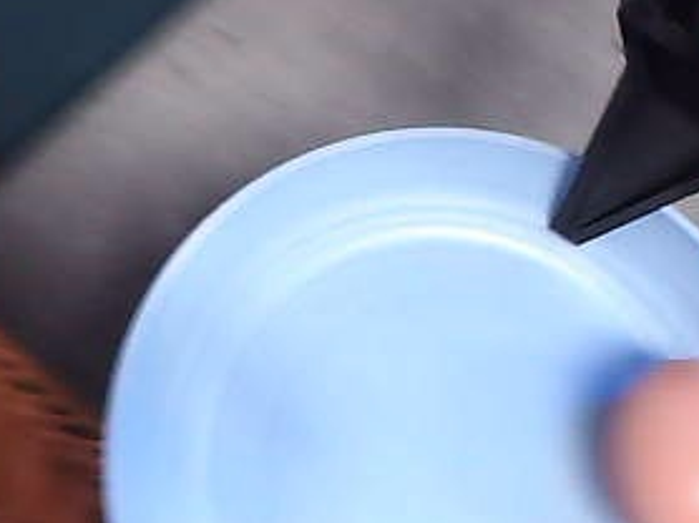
Input: Kindly provide the distance between the spot at (300, 189) and the spot at (441, 335). Report lengths in m.
Output: 0.059
Input: Kindly provide the distance between the spot at (179, 318) and the spot at (682, 260). Report lengths in m.
Output: 0.142
Input: Kindly provide the distance between the spot at (665, 393) and the spot at (499, 282). Report lengths in m.
Output: 0.057
Input: Depth of the spot at (665, 393) from the viewer (m)?
Output: 0.305
